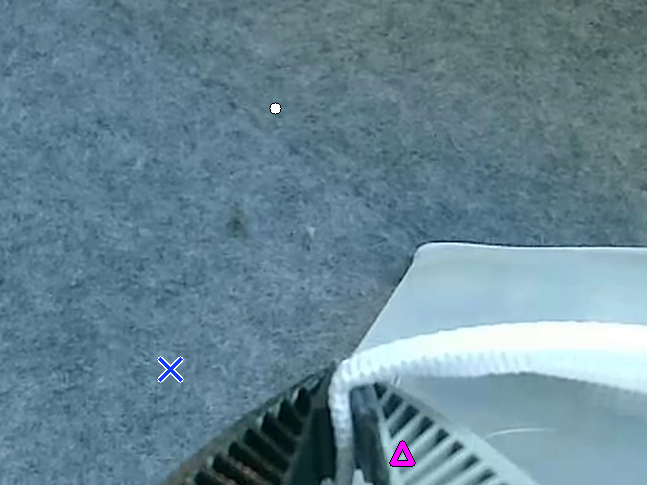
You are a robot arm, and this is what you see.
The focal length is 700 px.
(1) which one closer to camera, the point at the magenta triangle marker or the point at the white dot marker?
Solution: The point at the magenta triangle marker.
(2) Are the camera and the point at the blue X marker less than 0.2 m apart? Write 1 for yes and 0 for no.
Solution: 0
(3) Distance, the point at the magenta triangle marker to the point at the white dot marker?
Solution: Roughly 0.27 m.
